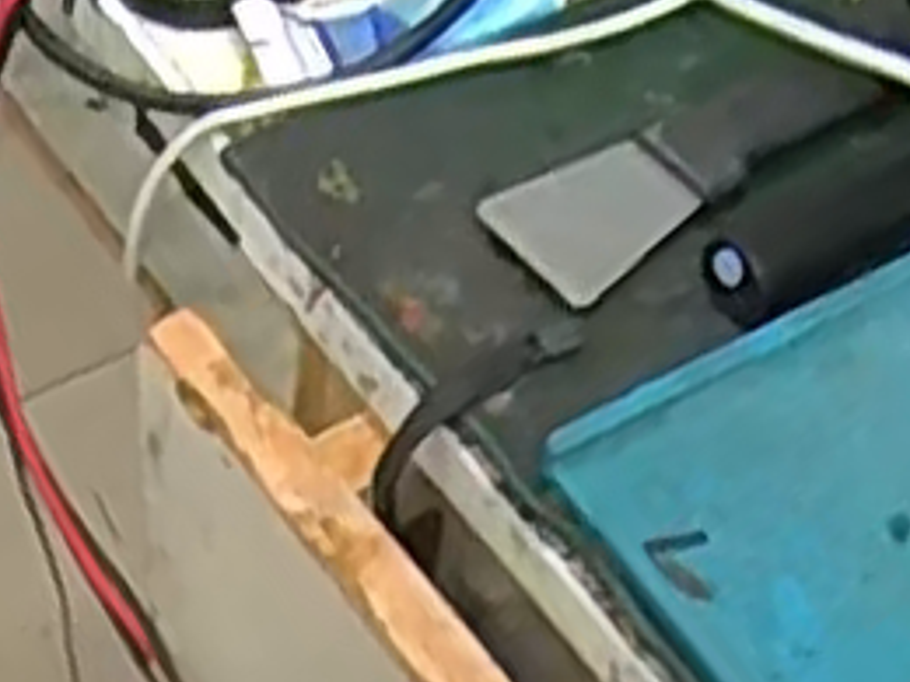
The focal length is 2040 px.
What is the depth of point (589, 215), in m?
0.467
